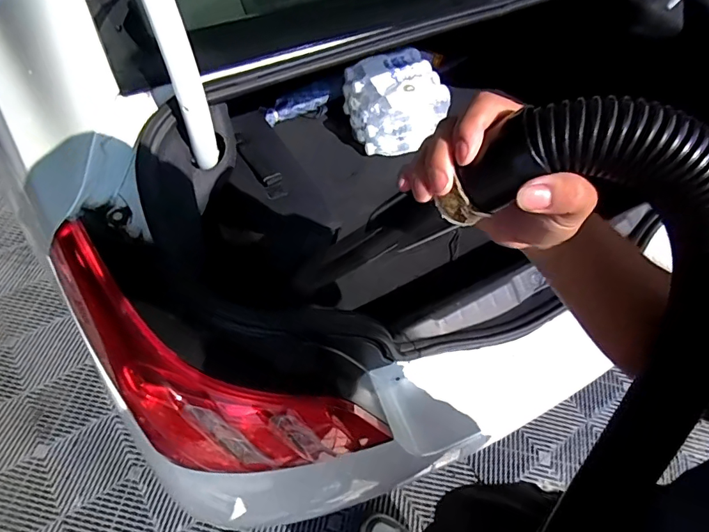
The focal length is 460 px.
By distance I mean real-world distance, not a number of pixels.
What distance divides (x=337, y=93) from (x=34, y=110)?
0.919m

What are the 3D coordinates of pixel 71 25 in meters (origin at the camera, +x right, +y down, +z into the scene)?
(-0.405, -0.345, 0.658)

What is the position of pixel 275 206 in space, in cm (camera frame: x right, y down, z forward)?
(-14.7, -11.0, 86.0)

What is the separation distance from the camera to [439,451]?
0.791m

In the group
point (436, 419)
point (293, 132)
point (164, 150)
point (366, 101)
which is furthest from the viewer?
point (293, 132)

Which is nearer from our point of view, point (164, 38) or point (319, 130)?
point (164, 38)

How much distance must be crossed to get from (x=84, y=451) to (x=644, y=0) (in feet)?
6.437

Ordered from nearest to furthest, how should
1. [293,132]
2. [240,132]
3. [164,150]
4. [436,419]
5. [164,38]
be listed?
[164,38] → [164,150] → [436,419] → [240,132] → [293,132]

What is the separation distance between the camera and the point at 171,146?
2.144 ft

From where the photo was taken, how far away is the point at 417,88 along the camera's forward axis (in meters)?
1.288

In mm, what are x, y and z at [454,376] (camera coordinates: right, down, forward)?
(190, 209, 880)

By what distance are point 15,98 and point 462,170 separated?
0.785m

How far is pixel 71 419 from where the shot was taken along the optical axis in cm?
143.8

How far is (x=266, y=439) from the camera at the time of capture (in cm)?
59.8

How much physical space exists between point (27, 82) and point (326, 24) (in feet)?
1.692

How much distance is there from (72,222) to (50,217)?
3.9cm

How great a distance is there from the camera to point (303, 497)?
83.4 cm

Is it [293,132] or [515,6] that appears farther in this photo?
[293,132]

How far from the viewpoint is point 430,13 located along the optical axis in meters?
0.886

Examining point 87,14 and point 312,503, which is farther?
point 312,503

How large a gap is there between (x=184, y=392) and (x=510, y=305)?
66.7 cm

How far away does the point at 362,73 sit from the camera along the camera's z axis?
1.370m

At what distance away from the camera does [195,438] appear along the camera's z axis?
573mm
